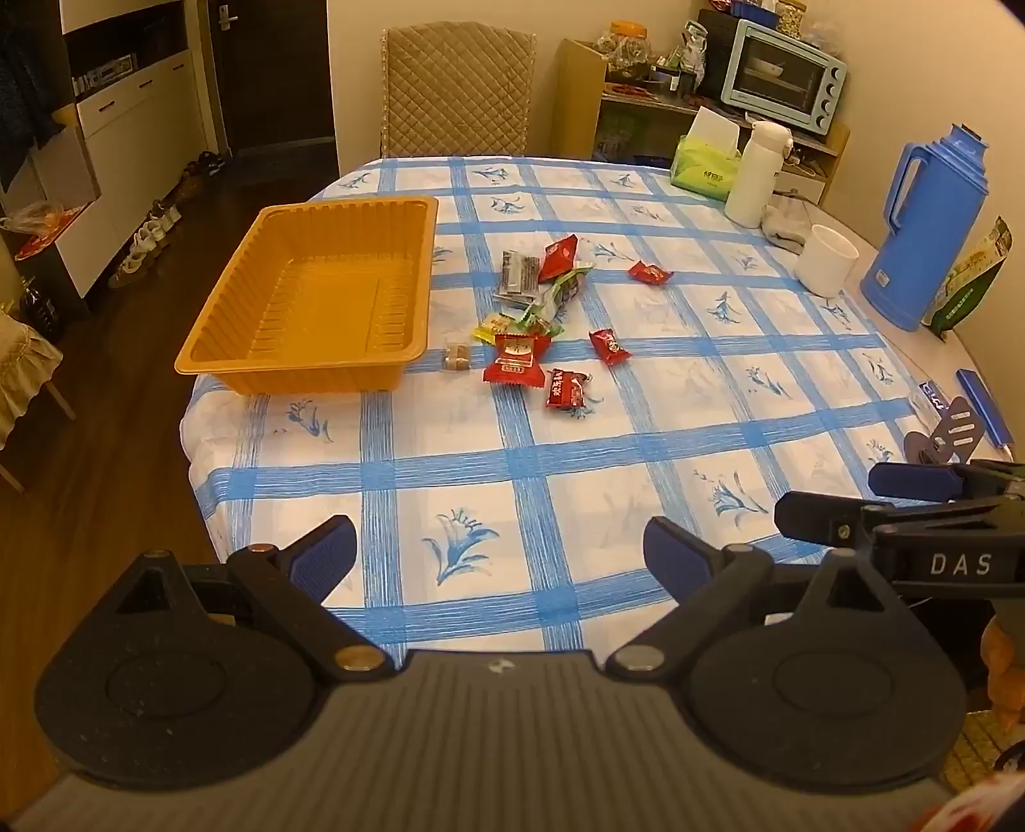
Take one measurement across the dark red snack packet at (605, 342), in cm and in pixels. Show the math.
Actual span ~ 3.8 cm
Endpoints: (596, 331), (620, 362)
Span in pixels = sqrt((620 - 596)**2 + (362 - 331)**2) = 39 px
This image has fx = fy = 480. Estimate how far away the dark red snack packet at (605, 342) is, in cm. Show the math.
Depth = focal length * actual span / span in pixels = 480 * 3.8 / 39 = 46.8 cm
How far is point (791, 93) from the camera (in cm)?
107.3
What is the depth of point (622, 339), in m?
0.476
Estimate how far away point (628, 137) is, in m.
1.444
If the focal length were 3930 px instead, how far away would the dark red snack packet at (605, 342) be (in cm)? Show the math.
Depth = focal length * actual span / span in pixels = 3930 * 3.8 / 39 = 382.9 cm
